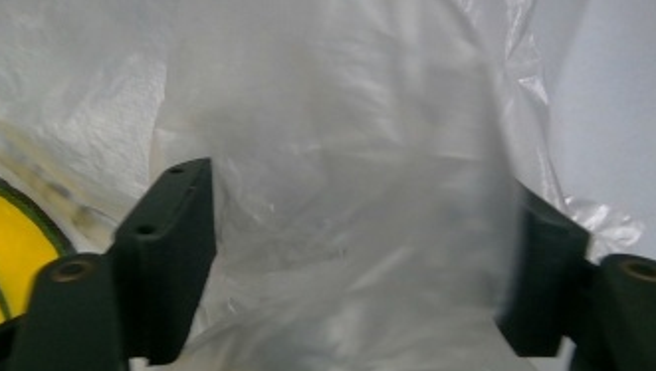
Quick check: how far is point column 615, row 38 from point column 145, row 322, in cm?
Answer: ~15.4 centimeters
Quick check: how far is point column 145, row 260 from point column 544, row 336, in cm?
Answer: ~7.7 centimeters
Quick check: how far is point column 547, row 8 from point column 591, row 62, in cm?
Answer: ~2.3 centimeters
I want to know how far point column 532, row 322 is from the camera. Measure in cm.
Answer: ~8.8 centimeters
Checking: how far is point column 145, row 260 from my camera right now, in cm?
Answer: ~7.2 centimeters
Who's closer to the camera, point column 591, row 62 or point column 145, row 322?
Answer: Point column 145, row 322
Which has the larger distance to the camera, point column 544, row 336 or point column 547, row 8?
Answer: Point column 547, row 8
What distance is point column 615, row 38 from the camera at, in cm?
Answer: ~13.9 centimeters
